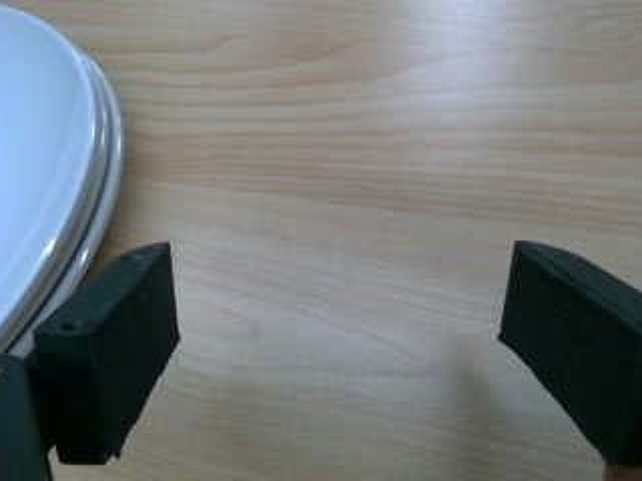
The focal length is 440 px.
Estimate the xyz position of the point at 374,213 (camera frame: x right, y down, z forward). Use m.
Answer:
(0.017, -0.009, 0.144)

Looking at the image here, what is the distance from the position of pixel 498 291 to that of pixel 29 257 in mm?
129

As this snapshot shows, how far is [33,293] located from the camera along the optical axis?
107 millimetres

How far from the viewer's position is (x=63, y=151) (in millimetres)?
134

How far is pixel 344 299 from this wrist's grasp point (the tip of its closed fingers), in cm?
2.0

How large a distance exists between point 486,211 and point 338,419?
0.261ft

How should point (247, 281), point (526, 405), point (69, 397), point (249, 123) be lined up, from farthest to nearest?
1. point (249, 123)
2. point (247, 281)
3. point (526, 405)
4. point (69, 397)

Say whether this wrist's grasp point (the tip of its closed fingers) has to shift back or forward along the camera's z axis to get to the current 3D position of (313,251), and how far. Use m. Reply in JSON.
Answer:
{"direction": "forward", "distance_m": 0.026}

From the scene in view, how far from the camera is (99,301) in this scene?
0.225ft

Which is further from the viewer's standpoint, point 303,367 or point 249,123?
point 249,123

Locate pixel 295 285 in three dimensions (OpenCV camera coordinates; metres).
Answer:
(-0.008, 0.014, 0.133)

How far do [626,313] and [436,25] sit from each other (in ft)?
0.54

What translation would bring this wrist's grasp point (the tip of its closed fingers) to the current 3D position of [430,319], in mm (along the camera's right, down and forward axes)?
(26, 16, 12)

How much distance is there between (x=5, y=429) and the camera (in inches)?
1.95

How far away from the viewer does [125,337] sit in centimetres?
7.1

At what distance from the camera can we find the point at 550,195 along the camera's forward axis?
0.14 metres

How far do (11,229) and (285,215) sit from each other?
85 millimetres

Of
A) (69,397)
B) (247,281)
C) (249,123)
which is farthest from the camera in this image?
(249,123)

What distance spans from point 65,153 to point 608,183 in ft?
0.57

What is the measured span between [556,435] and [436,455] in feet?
0.10

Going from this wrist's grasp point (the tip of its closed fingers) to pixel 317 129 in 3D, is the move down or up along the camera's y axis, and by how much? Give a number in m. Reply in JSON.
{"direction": "up", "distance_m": 0.048}

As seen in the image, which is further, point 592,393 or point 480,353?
point 480,353

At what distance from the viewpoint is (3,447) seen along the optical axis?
4.7cm

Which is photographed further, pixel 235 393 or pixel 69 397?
pixel 235 393

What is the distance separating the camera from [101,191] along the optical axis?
0.428 ft

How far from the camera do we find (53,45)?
162 mm

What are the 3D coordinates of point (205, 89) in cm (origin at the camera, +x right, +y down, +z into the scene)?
(-4.8, -6.3, 18.0)
